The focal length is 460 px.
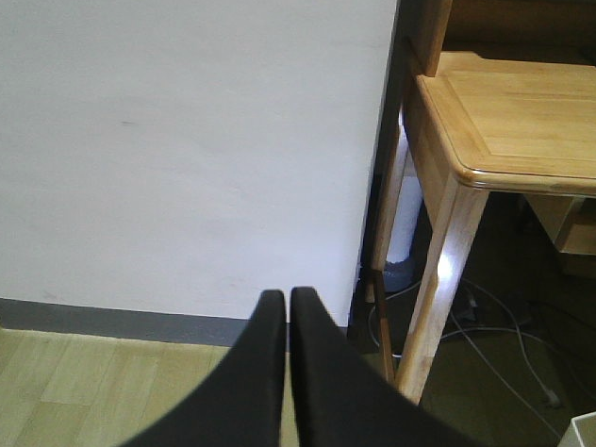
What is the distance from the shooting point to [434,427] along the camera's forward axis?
0.064 metres

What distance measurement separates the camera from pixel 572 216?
58.5cm

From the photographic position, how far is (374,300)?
124.9 centimetres

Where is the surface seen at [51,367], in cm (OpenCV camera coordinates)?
(-59.9, 34.9, 114.4)

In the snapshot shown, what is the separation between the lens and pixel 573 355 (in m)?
1.272

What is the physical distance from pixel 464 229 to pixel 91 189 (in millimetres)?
726

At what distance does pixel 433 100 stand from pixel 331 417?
0.688 m

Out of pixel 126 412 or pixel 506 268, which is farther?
pixel 506 268

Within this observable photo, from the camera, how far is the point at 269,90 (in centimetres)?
79.4

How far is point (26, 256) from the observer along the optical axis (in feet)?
3.544

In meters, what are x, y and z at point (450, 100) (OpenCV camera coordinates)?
(0.224, -0.182, 0.690)

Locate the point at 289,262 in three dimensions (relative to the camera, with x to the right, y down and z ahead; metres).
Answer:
(-0.020, 0.087, 1.042)

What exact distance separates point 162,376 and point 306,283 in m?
0.421

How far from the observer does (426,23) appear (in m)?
0.769

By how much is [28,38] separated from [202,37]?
29.4 cm

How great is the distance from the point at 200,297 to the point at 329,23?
70.2cm

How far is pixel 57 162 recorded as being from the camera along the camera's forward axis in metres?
0.914

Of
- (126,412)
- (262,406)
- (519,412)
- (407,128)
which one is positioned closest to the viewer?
(262,406)

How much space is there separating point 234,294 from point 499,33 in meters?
0.798

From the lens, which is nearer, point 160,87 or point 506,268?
point 160,87

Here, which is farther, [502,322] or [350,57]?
[502,322]

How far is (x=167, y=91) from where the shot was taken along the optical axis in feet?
2.642

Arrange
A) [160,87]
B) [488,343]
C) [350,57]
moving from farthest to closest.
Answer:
[488,343], [160,87], [350,57]
